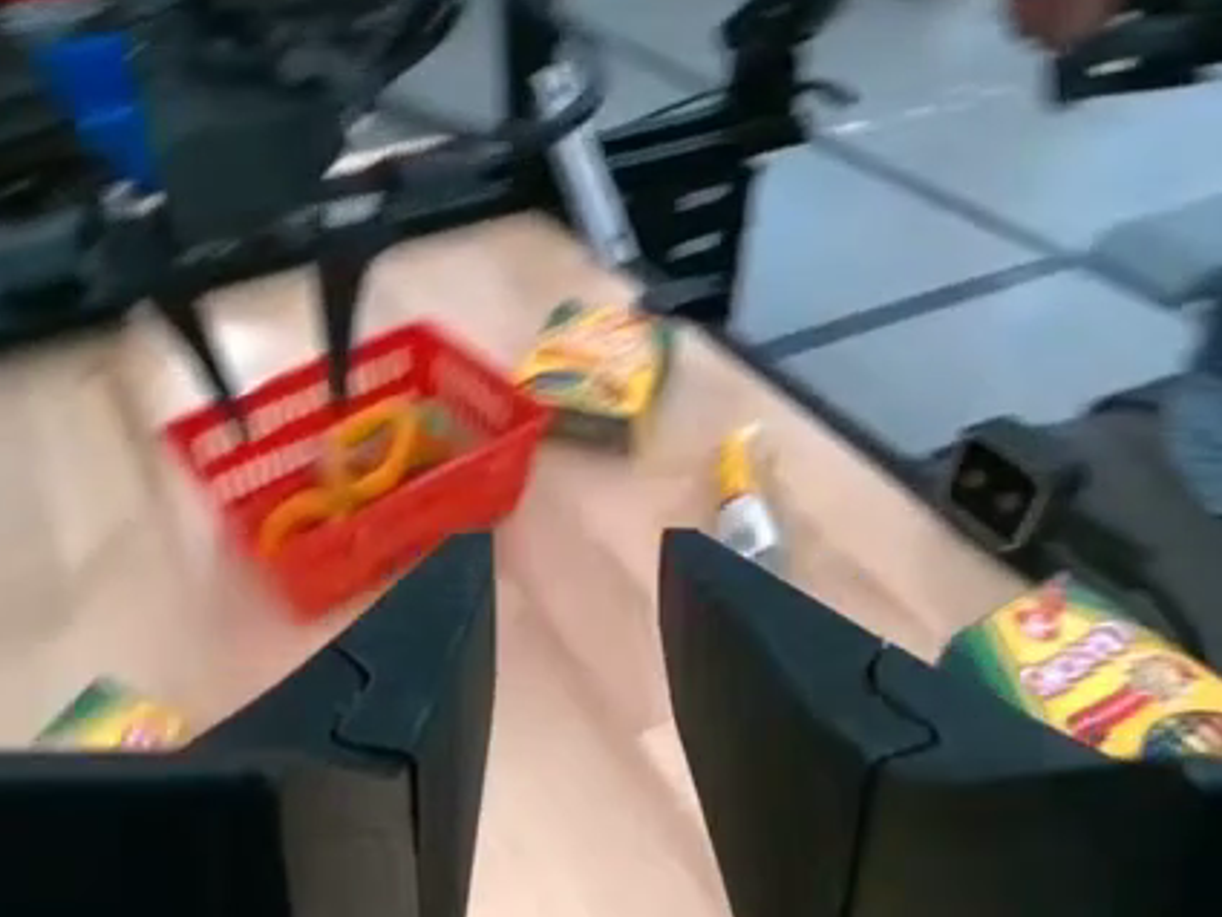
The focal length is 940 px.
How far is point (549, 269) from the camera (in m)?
0.660
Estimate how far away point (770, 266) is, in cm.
239.0
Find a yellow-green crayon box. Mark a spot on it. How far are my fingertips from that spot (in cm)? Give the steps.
Where the fingertips would meet: at (584, 578), depth: about 11.0 cm
Yellow-green crayon box: at (108, 719), depth: about 33.8 cm
Forward = object depth - fingertip depth = 33.8 - 11.0 = 22.8 cm
Right of the fingertips: about -15.2 cm
Down from the fingertips: about 9.1 cm
Total distance = sqrt(forward^2 + right^2 + down^2) = sqrt(22.8^2 + (-15.2)^2 + 9.1^2) = 28.9 cm
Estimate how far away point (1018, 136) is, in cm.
301.7
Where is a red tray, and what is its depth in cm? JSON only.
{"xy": [353, 552], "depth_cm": 39.6}
